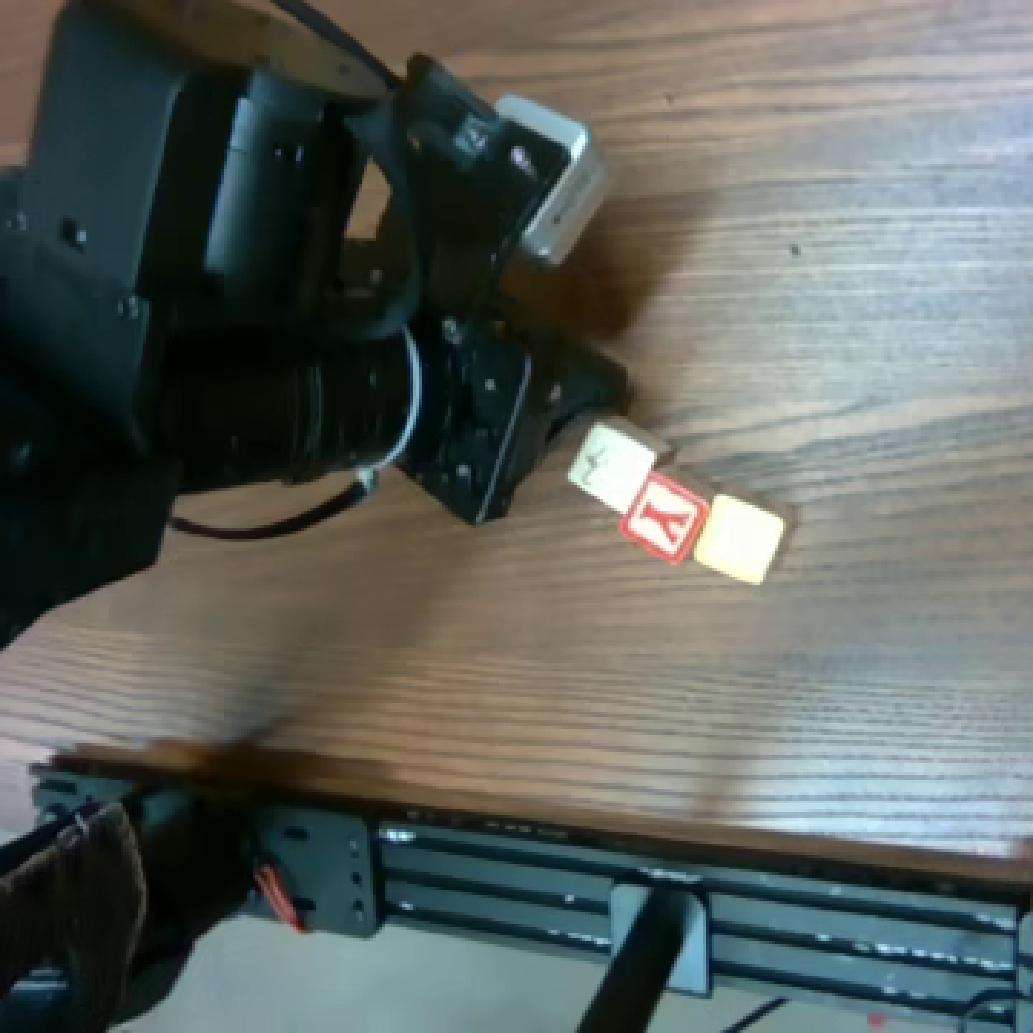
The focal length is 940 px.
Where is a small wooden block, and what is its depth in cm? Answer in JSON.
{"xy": [741, 540], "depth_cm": 37.9}
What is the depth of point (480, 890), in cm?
46.9
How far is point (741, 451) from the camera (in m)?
0.404
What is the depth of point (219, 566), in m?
0.516
